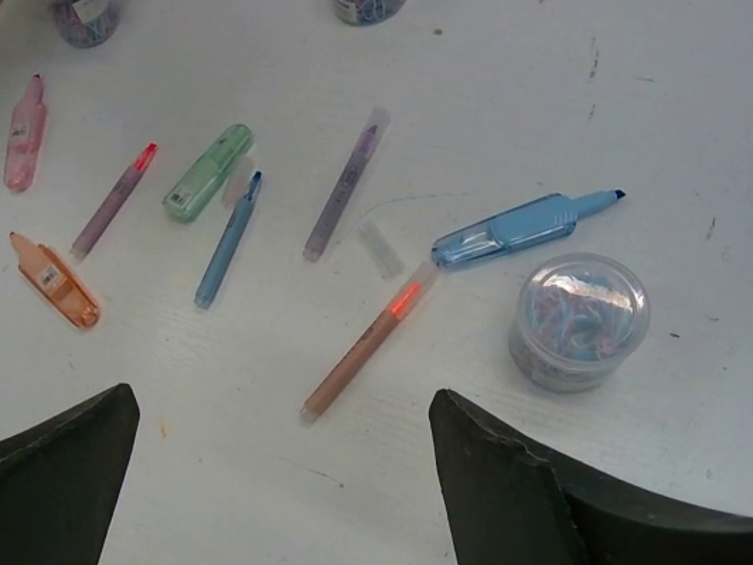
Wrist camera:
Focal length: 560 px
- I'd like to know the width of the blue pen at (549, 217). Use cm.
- 2.5 centimetres
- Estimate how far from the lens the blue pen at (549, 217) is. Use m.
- 0.326 metres
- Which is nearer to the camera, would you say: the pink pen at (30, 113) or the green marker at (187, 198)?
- The green marker
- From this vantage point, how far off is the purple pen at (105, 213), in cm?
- 41.7 centimetres
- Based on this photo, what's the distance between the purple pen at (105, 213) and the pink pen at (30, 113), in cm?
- 13.6 centimetres
